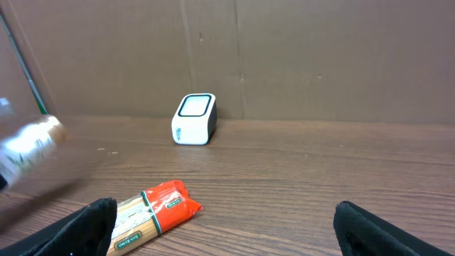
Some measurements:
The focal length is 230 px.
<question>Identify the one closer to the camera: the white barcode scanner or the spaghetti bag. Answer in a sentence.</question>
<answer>The spaghetti bag is nearer.</answer>
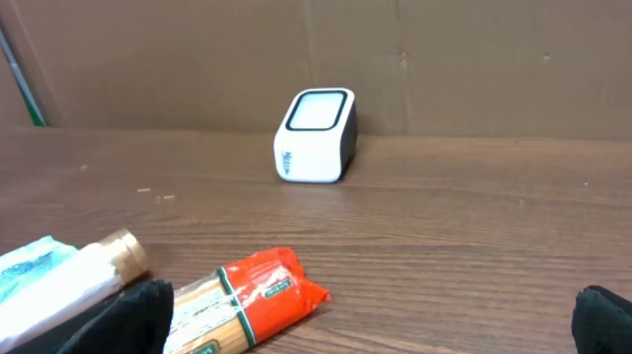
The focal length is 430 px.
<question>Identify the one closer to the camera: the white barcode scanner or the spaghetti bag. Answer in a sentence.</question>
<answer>The spaghetti bag is nearer.</answer>
